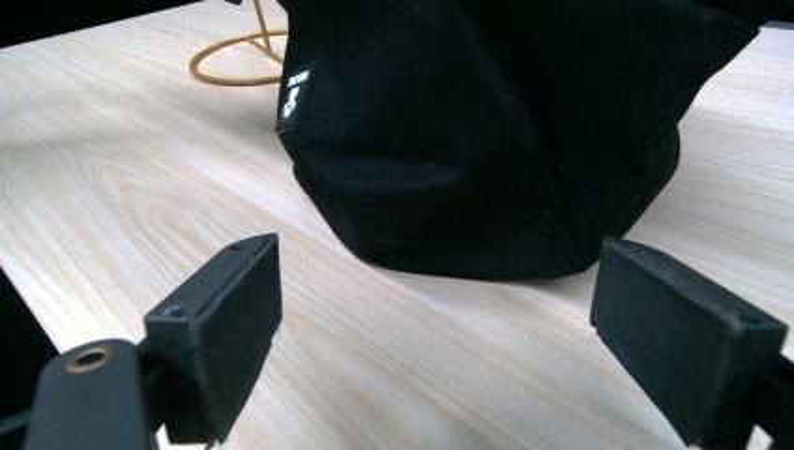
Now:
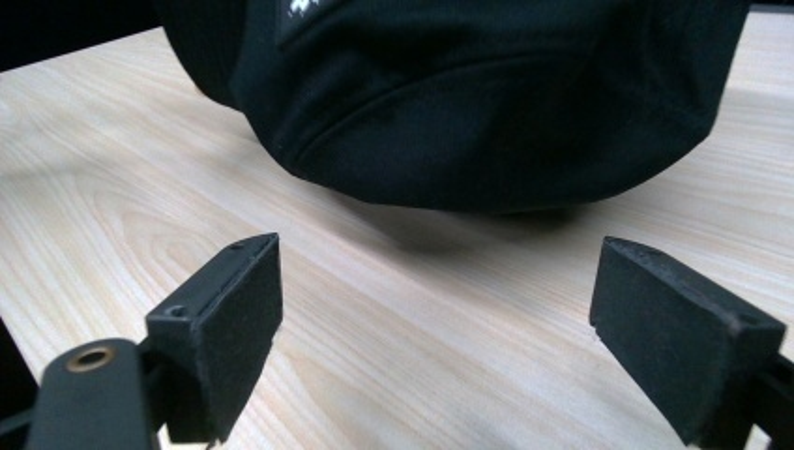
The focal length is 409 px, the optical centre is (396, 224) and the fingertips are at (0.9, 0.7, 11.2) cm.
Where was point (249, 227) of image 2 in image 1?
[244, 201]
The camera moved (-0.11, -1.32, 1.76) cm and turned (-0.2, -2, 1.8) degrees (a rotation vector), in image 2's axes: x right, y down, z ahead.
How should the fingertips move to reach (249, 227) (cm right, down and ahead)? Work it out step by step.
In image 1: (244, 201)
Lens distortion: small
With the camera's turn undone = (244, 201) rotated by (0.2, 2, -1.8) degrees = (259, 204)
Shift in y = 204 - 227 = -23 px
Pixels from centre = 204 - 224 = -20 px
Depth = (focal length × move down - pixels from centre × move ahead) / shift = (409 × (-1.32) - (-20) × 1.76) / (-23) = (-539.88 - (-35.2)) / (-23) = -504.68 / (-23) = 21.9 cm
Right of the camera = (x - centre x) × depth / focal length = (249 - 396) × 21.9 / 409 = -7.9 cm
Down from the camera = (y - centre y) × depth / focal length = (227 - 224) × 21.9 / 409 = 0.2 cm
Offset = (right, down, depth) - fingertips = (-7.9, 0.2, 21.9) - (0.9, 0.7, 11.2) = (-8.8, -0.5, 10.7) cm
Between the fingers? no
